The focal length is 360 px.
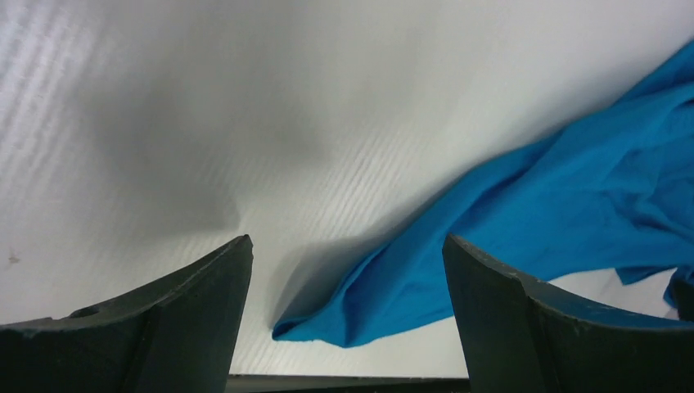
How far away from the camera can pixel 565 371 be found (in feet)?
0.212

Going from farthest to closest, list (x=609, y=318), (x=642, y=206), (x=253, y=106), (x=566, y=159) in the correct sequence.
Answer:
(x=642, y=206), (x=566, y=159), (x=253, y=106), (x=609, y=318)

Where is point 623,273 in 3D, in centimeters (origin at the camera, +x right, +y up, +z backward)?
(30.1, -8.4, -39.2)

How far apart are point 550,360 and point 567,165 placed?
0.195 m

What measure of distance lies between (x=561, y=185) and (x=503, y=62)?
0.104 meters

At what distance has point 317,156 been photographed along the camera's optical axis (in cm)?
16.4

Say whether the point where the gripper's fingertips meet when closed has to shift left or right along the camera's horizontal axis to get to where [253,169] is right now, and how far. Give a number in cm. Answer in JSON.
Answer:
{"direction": "left", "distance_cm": 4.1}

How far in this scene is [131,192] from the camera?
0.133m

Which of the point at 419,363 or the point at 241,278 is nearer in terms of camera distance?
the point at 241,278

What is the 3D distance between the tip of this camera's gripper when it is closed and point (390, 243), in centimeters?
6.6

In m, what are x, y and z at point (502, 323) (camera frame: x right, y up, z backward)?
(0.038, -0.032, -0.090)

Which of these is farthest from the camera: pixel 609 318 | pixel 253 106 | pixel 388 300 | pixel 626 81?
pixel 626 81

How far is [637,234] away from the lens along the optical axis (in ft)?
1.088

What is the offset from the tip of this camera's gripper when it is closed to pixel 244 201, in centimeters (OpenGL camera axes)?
(-4.6, 1.7, -0.7)

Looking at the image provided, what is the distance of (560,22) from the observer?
199 millimetres

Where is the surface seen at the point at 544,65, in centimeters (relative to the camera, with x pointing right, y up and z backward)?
(11.4, 7.9, -20.8)

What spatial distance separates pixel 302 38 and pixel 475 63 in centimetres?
9.5

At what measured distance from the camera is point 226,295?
114mm

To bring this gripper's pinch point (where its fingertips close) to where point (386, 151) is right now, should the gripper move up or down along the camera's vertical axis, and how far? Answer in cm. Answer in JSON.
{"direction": "up", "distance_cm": 4.2}

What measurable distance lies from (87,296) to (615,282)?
1.704 feet

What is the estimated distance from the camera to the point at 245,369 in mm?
200

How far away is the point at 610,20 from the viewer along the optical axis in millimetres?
219

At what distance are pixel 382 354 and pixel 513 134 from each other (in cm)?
17.7

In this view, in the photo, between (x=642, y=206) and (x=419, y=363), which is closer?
(x=419, y=363)

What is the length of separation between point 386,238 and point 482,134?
0.273ft

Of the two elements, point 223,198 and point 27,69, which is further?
point 223,198

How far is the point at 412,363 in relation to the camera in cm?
28.3
